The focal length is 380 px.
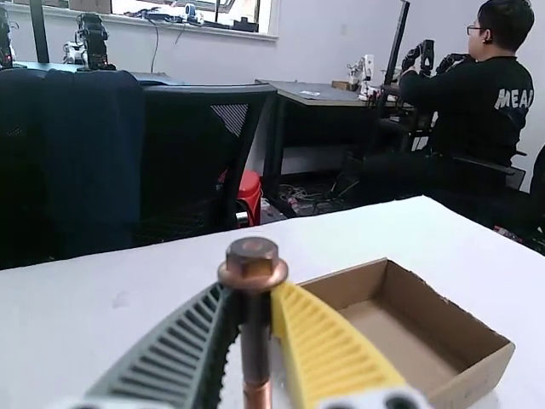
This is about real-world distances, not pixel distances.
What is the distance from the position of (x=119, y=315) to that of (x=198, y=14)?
2.016 m

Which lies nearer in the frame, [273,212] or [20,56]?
[20,56]

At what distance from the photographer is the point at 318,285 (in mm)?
378

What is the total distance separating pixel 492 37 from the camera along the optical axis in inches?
54.48

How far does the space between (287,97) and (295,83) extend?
32.7cm

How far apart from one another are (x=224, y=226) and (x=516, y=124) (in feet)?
4.057

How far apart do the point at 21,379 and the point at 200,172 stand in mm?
443

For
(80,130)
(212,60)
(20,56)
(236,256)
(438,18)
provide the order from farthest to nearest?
1. (438,18)
2. (212,60)
3. (20,56)
4. (80,130)
5. (236,256)

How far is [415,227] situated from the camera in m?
0.612

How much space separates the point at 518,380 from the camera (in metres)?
0.348

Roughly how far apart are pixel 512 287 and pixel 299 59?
205.0 cm

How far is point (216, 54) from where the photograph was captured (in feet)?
6.822

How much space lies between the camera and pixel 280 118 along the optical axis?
6.897 feet

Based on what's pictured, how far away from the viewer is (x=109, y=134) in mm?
462

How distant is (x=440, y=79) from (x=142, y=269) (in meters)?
1.498

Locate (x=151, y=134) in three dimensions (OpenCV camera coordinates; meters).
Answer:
(-0.171, -0.101, 0.541)

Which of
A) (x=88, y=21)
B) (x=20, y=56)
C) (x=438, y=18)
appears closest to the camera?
(x=88, y=21)

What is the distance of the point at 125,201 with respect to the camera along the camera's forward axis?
1.639ft

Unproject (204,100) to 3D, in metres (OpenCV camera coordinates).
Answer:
(-0.100, -0.155, 0.565)

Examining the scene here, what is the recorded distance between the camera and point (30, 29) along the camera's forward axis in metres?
1.636

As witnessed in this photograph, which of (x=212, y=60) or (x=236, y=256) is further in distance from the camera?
(x=212, y=60)

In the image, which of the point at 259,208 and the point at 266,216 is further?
the point at 266,216

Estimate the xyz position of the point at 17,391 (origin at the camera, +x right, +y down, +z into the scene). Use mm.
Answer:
(-199, 144, 297)
